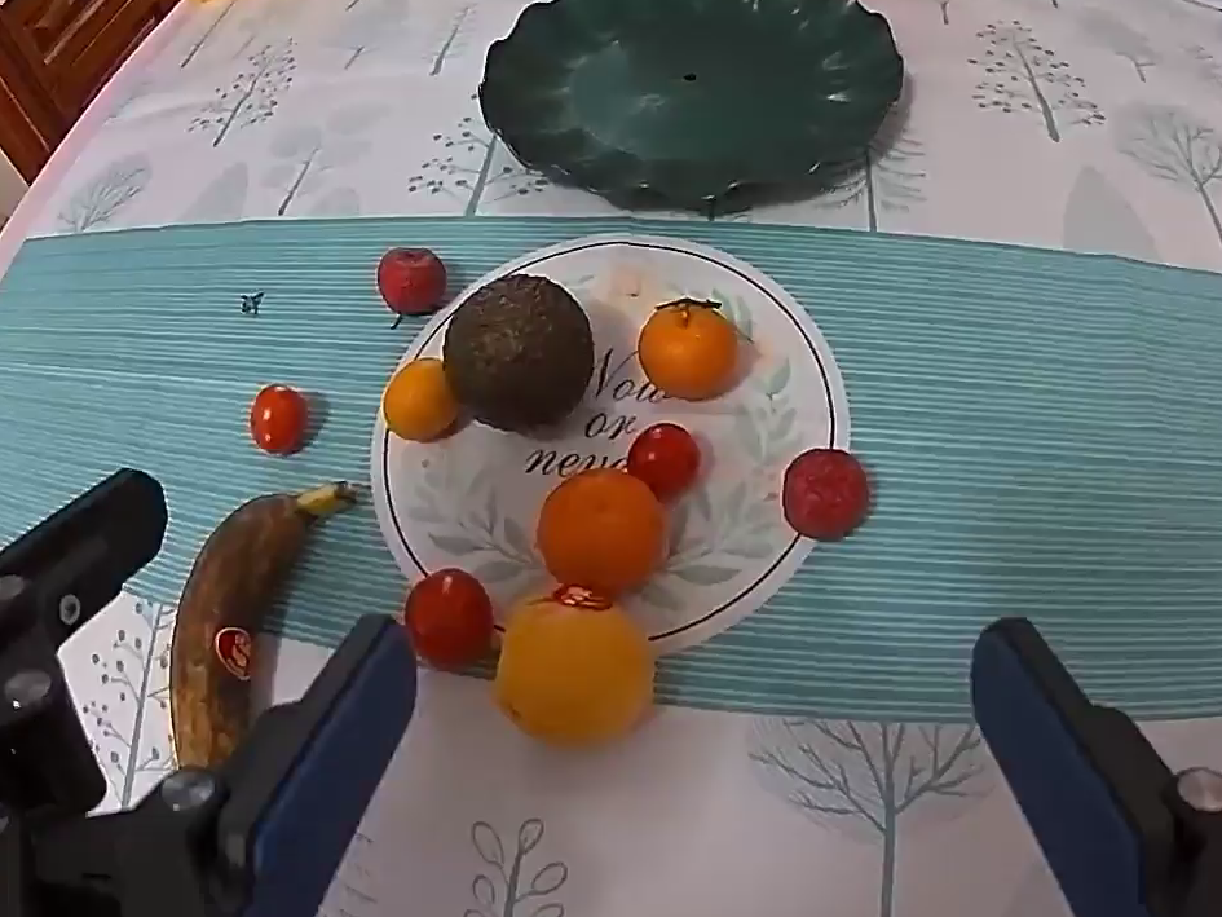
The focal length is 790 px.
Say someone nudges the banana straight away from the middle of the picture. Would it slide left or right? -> left
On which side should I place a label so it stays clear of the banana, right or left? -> right
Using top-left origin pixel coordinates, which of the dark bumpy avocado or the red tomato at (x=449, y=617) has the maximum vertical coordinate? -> the red tomato
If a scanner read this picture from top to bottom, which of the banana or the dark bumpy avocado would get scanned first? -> the dark bumpy avocado
